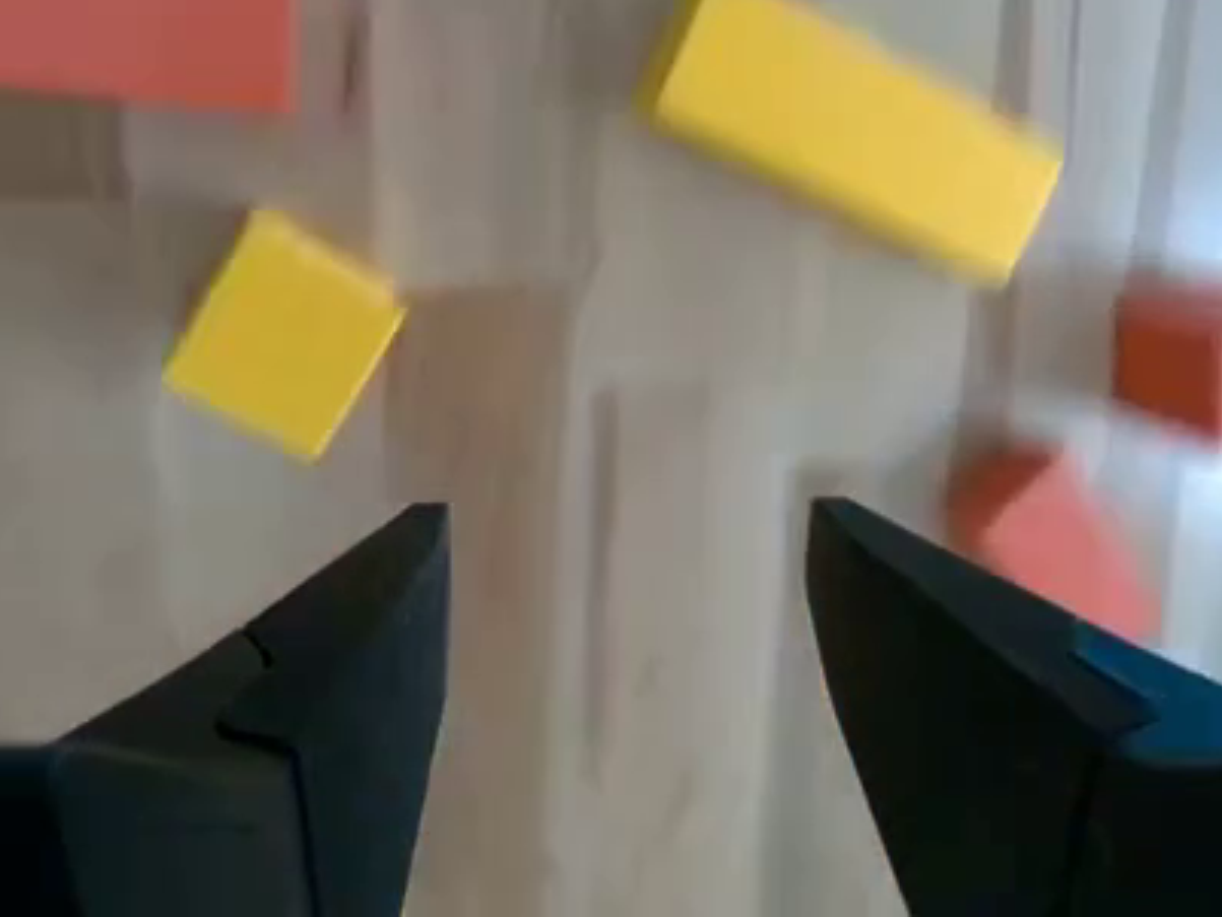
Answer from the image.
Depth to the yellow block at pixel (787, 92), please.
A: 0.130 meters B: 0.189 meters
B

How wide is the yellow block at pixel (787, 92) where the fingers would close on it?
0.032 meters.

